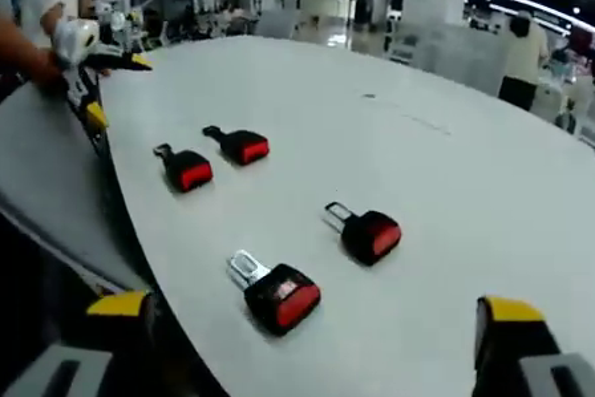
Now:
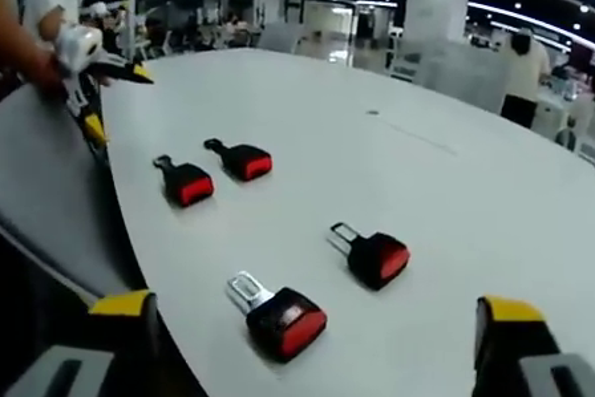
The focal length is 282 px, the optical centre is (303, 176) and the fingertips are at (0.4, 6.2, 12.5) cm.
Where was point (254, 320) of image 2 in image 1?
[251, 296]
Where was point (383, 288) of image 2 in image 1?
[376, 264]
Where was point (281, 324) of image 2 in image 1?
[276, 298]
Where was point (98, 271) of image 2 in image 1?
[104, 254]
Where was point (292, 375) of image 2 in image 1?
[289, 347]
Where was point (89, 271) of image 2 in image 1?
[96, 255]
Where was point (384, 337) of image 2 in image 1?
[377, 309]
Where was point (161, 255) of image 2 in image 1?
[163, 237]
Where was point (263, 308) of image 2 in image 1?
[260, 284]
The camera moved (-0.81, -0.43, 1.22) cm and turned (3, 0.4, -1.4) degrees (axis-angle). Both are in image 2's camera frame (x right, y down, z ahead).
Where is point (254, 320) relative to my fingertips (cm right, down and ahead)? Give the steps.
Match in image 1: (251, 296)
Lens distortion: too large to triangulate
Depth by eye ≈ 19.1 cm
Right of the camera ≈ -3.7 cm
Down from the camera ≈ 10.9 cm
From the fingertips = (right, down, depth) - fingertips = (-3.7, 10.9, 19.1) - (0.4, 6.2, 12.5) = (-4.1, 4.7, 6.6) cm
Between the fingers? no
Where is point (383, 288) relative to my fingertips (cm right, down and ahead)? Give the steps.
Match in image 1: (376, 264)
Lens distortion: too large to triangulate
Depth by eye ≈ 24.8 cm
Right of the camera ≈ 7.6 cm
Down from the camera ≈ 10.8 cm
From the fingertips = (right, down, depth) - fingertips = (7.6, 10.8, 24.8) - (0.4, 6.2, 12.5) = (7.2, 4.6, 12.3) cm
Between the fingers? no
